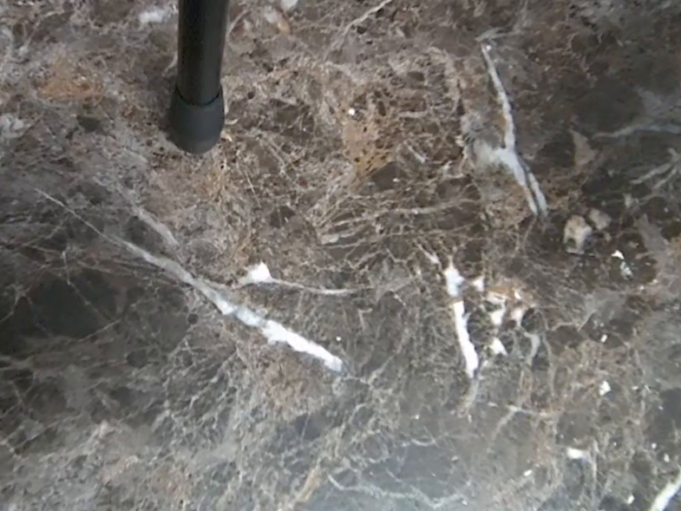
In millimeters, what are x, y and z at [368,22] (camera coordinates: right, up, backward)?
(9, 89, -240)

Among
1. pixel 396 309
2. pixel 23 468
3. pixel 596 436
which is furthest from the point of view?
pixel 596 436

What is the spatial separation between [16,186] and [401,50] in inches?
6.24

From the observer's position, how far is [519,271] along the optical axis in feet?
0.836

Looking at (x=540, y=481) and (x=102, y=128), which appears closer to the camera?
(x=102, y=128)

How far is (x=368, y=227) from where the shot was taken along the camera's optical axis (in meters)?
0.225

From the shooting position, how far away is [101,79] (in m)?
0.184

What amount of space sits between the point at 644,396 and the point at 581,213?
0.240 ft

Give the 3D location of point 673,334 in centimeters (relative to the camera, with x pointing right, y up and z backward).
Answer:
(13.7, -3.0, -28.9)

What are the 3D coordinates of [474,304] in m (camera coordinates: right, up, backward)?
(0.048, -0.017, -0.242)

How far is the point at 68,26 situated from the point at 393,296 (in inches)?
5.76

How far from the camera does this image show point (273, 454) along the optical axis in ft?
0.633

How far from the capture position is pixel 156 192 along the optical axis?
0.614 feet

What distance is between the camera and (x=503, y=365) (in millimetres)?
244

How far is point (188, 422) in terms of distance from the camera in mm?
181

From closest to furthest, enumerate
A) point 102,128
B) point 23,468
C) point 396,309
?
point 23,468
point 102,128
point 396,309

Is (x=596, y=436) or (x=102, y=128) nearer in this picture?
(x=102, y=128)

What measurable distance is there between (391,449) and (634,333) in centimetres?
12.6

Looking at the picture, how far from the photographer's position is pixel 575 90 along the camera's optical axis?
288mm

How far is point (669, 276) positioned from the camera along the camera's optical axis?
29.4 centimetres

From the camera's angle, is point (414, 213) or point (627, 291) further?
point (627, 291)

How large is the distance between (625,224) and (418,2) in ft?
0.420

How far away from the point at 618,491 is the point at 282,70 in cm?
20.0
